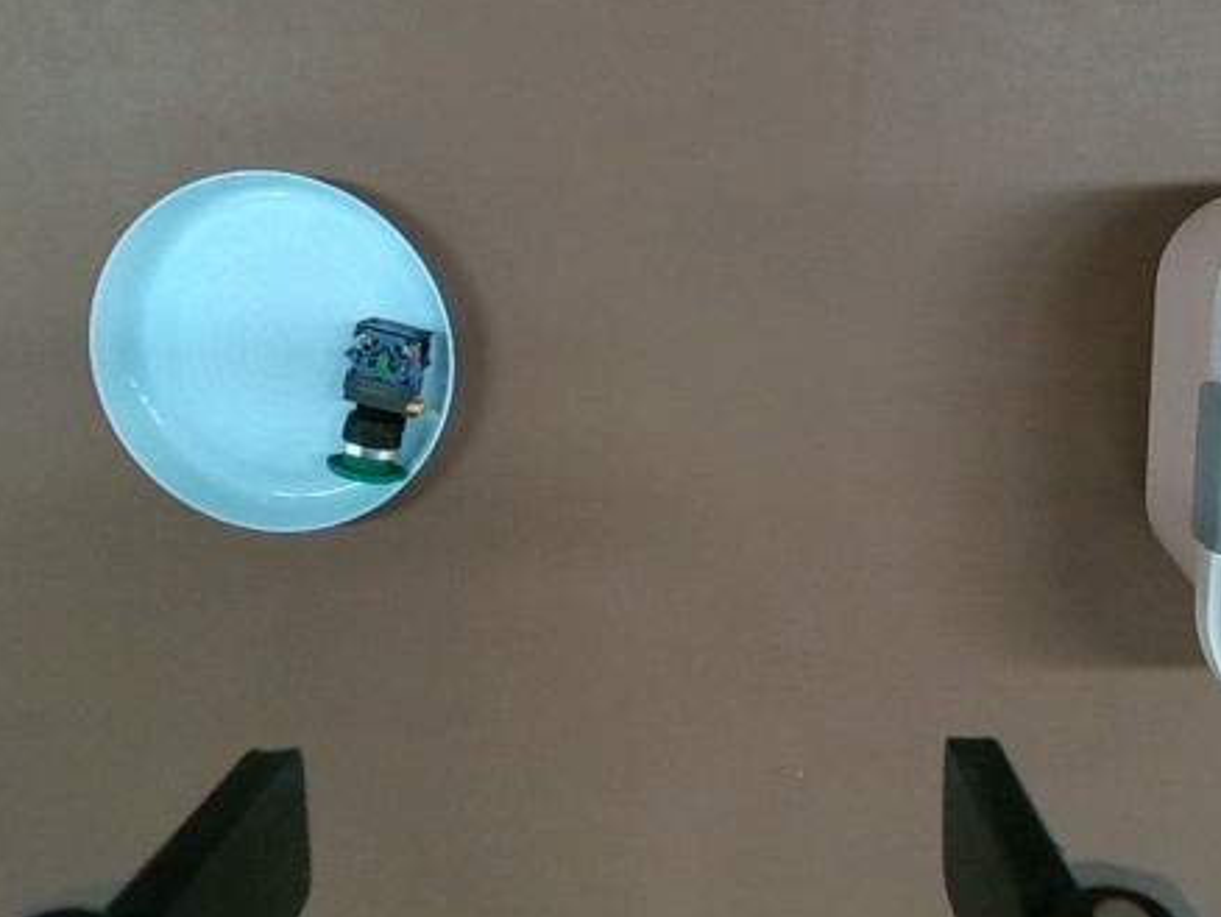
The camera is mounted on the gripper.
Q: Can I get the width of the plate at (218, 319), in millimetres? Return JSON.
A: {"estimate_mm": 189}
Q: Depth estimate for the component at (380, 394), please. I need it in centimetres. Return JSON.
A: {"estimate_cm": 53}
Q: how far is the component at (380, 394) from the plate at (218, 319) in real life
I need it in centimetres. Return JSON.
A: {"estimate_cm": 11}
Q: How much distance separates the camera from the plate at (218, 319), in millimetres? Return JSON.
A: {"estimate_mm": 560}
